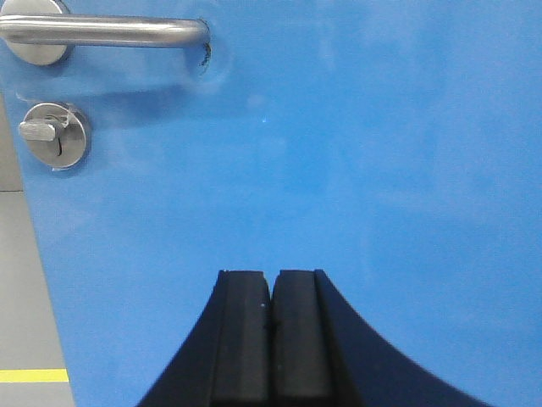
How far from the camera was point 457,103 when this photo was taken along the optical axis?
0.325 metres

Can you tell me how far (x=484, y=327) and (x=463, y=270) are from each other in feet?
0.219

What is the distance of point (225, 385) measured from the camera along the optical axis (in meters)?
0.074

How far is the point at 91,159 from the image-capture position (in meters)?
0.357

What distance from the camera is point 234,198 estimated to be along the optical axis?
0.363m

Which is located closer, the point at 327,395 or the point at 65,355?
the point at 327,395

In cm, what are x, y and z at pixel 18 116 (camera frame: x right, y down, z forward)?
(-20.6, -6.0, 34.7)

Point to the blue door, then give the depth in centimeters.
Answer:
(356,170), 34.8 centimeters

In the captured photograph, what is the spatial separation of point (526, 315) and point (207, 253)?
297 millimetres

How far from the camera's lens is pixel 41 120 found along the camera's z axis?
0.325m

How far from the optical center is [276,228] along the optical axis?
1.218ft

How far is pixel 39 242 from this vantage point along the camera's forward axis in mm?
391

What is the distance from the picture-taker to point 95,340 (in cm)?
42.4

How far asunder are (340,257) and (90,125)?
241 millimetres

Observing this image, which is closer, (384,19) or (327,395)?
(327,395)

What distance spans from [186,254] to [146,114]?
130 mm

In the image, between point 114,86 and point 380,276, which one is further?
point 380,276

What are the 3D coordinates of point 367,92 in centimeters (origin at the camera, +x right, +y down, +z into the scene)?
(7.5, -7.5, 32.6)
